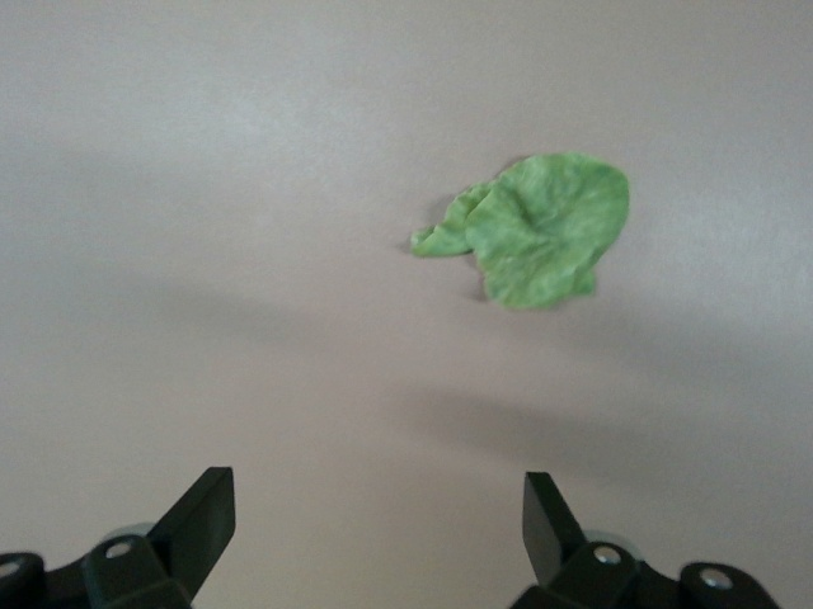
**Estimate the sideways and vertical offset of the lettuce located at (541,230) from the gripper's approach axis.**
9.7 cm right, 10.0 cm up

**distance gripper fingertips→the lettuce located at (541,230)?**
roughly 22.0 cm

